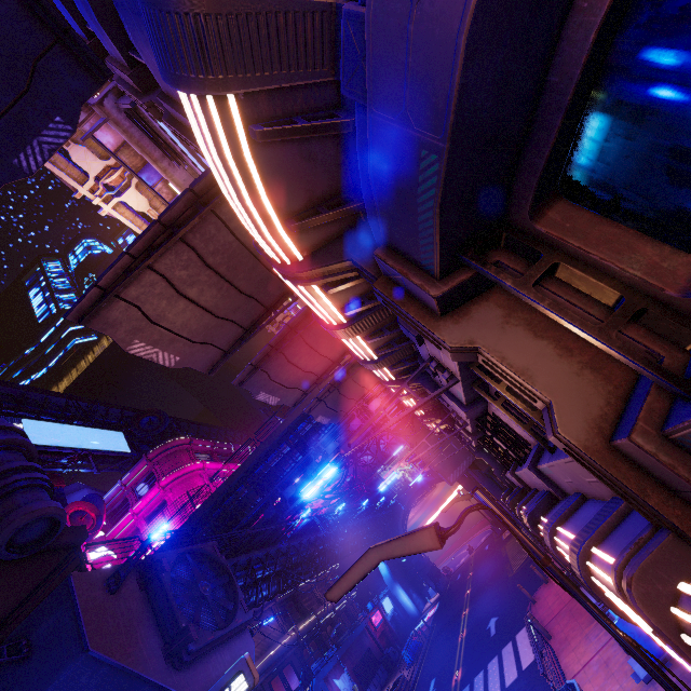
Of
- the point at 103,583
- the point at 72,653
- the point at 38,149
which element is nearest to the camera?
the point at 38,149

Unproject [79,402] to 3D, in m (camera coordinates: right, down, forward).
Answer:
(-35.96, 7.66, 46.69)

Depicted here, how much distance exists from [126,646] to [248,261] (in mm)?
14581

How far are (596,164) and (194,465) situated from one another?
53098 millimetres

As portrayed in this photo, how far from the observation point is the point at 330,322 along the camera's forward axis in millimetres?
5477

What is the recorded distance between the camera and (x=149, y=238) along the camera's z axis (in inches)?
261

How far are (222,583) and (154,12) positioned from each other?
20.6 metres

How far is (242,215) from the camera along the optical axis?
3.56m

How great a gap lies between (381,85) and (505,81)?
0.67 m

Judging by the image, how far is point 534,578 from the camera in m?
22.7

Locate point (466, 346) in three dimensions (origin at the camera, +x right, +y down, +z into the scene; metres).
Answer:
(1.02, 0.00, 2.90)

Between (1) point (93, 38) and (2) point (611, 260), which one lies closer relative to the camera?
(2) point (611, 260)

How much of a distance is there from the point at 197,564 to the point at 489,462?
49.3 ft

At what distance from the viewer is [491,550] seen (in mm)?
43719

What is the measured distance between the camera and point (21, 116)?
664 cm

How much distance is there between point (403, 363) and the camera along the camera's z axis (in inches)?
309

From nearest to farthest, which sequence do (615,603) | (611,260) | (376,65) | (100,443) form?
(376,65) < (611,260) < (615,603) < (100,443)

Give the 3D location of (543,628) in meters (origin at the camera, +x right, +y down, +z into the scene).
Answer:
(8.43, 12.05, 14.70)

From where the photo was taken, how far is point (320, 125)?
271cm

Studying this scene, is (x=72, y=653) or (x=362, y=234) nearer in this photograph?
(x=362, y=234)

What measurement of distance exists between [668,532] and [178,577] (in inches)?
735

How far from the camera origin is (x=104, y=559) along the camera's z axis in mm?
43188

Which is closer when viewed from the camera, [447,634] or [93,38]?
[93,38]
